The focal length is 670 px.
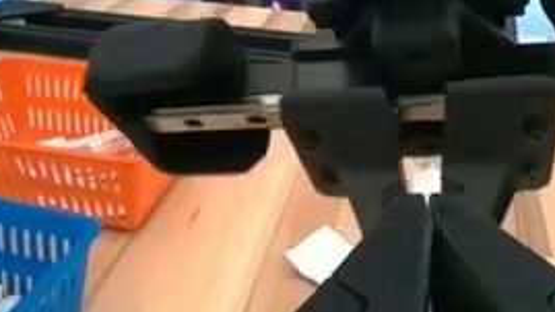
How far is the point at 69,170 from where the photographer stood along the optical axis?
388 mm

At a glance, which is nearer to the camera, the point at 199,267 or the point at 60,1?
the point at 199,267

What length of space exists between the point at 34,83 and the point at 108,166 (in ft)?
0.497

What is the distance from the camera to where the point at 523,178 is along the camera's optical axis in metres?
0.178

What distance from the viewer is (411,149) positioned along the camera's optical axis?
185mm

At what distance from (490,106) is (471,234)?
0.288 feet

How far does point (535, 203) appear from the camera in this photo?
1.403ft

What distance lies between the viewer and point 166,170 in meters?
0.230

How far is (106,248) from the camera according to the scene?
1.298 feet

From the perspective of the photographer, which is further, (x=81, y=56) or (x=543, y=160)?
(x=81, y=56)

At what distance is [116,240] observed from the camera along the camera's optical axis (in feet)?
1.323

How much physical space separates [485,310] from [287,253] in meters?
0.317

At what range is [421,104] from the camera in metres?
0.181

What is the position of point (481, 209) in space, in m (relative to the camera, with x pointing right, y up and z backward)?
(0.054, -0.014, -0.172)

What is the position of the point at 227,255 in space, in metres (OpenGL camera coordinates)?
(-0.026, -0.055, -0.390)

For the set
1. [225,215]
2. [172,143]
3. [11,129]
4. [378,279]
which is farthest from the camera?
[11,129]

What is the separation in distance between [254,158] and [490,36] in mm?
87

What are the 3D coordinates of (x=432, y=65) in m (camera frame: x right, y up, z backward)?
(0.042, 0.025, -0.177)

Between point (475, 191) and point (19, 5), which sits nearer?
point (475, 191)

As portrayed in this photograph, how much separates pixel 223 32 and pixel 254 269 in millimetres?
203

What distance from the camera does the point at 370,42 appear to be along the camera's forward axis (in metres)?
0.184

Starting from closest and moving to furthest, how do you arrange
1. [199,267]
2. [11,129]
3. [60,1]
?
[199,267], [11,129], [60,1]

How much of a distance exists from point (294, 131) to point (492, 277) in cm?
11.3
